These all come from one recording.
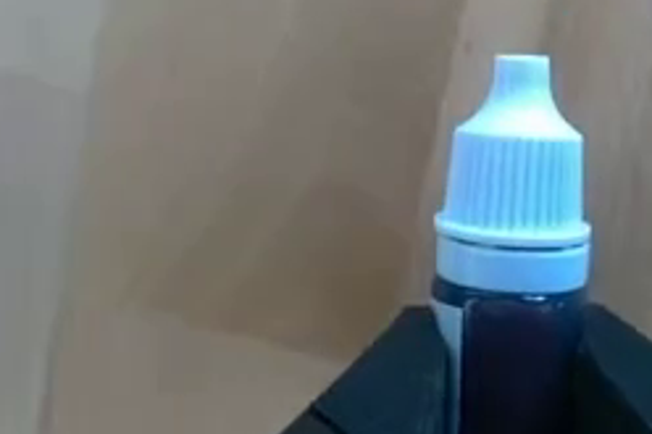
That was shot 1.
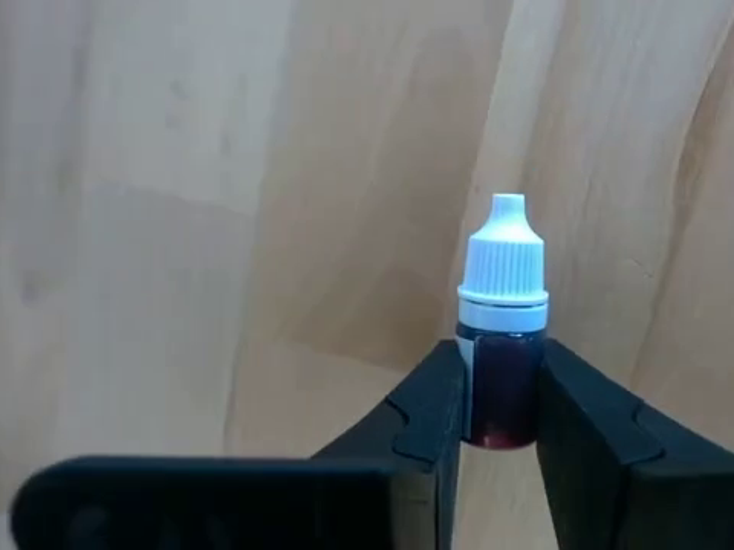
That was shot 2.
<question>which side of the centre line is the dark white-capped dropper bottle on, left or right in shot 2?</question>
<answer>right</answer>
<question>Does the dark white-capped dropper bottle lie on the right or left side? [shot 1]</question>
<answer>right</answer>
